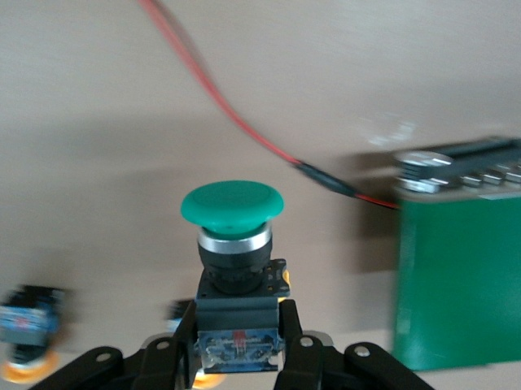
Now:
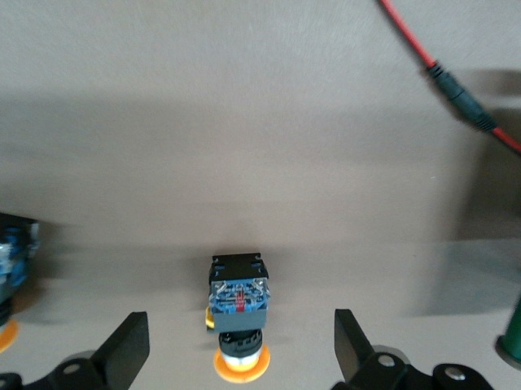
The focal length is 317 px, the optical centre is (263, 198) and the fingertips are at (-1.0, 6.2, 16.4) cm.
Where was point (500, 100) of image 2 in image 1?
[364, 173]
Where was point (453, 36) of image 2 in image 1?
[310, 138]
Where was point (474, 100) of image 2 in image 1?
[335, 178]
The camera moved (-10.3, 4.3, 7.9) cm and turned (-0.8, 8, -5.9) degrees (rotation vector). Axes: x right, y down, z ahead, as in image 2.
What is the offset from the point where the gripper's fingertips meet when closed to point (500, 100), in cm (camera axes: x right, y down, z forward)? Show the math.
Match in image 1: (364, 173)
Lens distortion: small
With the camera's turn undone = (364, 173) rotated by (0.8, -8, 5.9) degrees = (319, 177)
Shift in x = 319 - 500 = -181 px
Pixels from centre = 319 - 263 = 56 px
Depth = (focal length × move right - pixels from centre × move ahead) / shift = (317 × (-10.3) - 56 × 7.9) / (-181) = (-3265.1 - 442.4) / (-181) = -3707.5 / (-181) = 20.5 cm
Right of the camera ≈ 15.6 cm
Down from the camera ≈ -6.5 cm
From the fingertips = (right, down, depth) - fingertips = (15.6, -6.5, 20.5) - (-1.0, 6.2, 16.4) = (16.6, -12.7, 4.1) cm
Is that point where the fingertips would close? no
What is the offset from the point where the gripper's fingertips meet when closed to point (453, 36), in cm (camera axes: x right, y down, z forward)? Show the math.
Match in image 1: (310, 138)
Lens distortion: small
With the camera's turn undone = (310, 138) rotated by (0.8, -8, 5.9) degrees = (272, 137)
Shift in x = 272 - 453 = -181 px
Pixels from centre = 272 - 263 = 9 px
Depth = (focal length × move right - pixels from centre × move ahead) / shift = (317 × (-10.3) - 9 × 7.9) / (-181) = (-3265.1 - 71.1) / (-181) = -3336.2 / (-181) = 18.4 cm
Right of the camera ≈ 11.1 cm
Down from the camera ≈ -9.5 cm
From the fingertips = (right, down, depth) - fingertips = (11.1, -9.5, 18.4) - (-1.0, 6.2, 16.4) = (12.1, -15.7, 2.0) cm
Is that point where the fingertips would close? no
